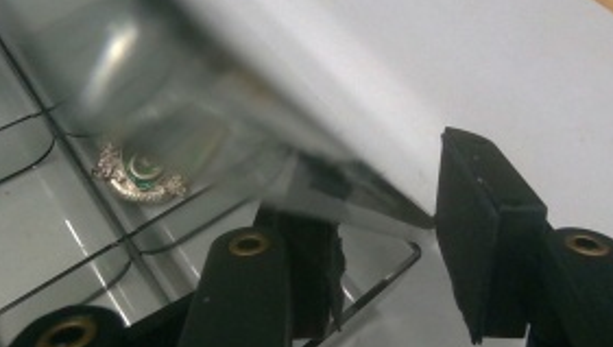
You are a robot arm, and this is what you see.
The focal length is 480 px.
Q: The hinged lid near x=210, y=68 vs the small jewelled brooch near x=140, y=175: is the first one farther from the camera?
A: yep
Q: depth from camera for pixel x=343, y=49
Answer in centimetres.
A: Approximately 22.9 centimetres.
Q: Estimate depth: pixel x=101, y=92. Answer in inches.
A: Its depth is about 8.0 inches.
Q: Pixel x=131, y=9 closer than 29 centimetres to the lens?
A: yep
